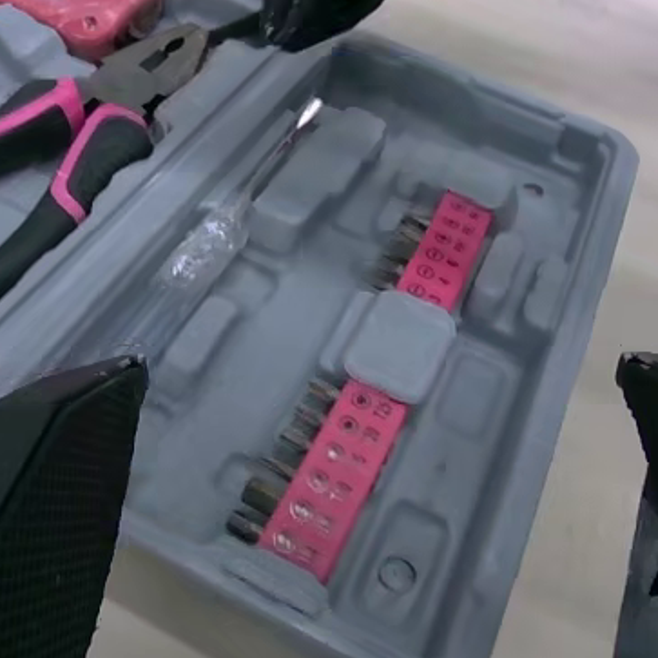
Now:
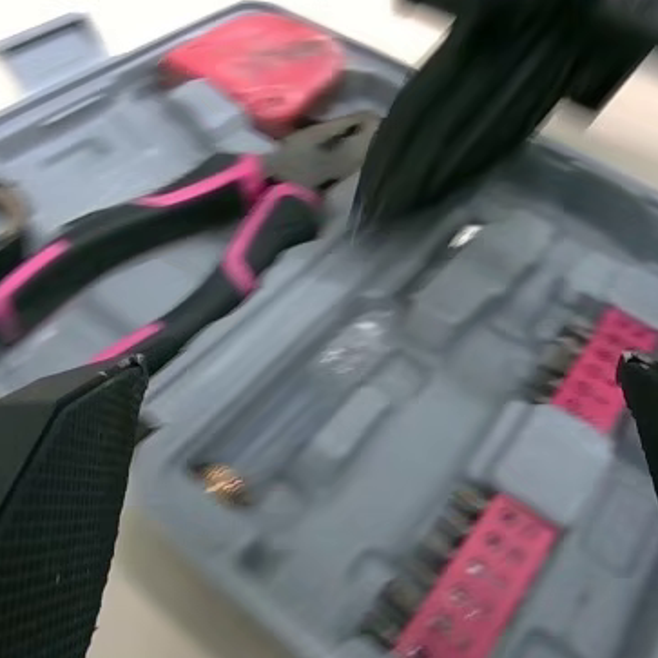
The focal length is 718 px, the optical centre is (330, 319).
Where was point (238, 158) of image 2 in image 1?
[56, 84]
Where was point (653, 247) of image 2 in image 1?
[485, 132]
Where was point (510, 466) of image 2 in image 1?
[359, 353]
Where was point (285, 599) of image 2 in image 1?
[149, 512]
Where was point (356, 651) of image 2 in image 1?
[223, 549]
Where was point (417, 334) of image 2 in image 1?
[261, 241]
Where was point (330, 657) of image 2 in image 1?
[200, 558]
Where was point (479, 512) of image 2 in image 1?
[333, 400]
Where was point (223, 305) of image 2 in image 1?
[55, 235]
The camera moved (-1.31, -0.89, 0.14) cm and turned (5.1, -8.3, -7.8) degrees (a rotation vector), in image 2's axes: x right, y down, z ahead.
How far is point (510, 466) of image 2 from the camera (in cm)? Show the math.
In image 1: (359, 353)
Lens distortion: small
Without the rotation = (359, 353) rotated by (-5.1, 8.3, 7.8) degrees = (456, 429)
Parallax in x = 456 − 510 = -54 px
Pixels from centre = 456 − 330 = 126 px
Depth = (focal length × move right − pixels from centre × move ahead) ÷ parallax = (718 × (-1.31) − 126 × 0.14) ÷ (-54) = (-940.58 − 17.64) ÷ (-54) = -958.22 ÷ (-54) = 17.7 cm
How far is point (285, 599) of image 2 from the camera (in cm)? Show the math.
In image 1: (149, 512)
Lens distortion: small
Without the rotation = (149, 512) rotated by (-5.1, 8.3, 7.8) degrees = (224, 556)
Parallax in x = 224 − 285 = -61 px
Pixels from centre = 224 − 330 = -106 px
Depth = (focal length × move right − pixels from centre × move ahead) ÷ parallax = (718 × (-1.31) − (-106) × 0.14) ÷ (-61) = (-940.58 − (-14.84)) ÷ (-61) = -925.74 ÷ (-61) = 15.2 cm
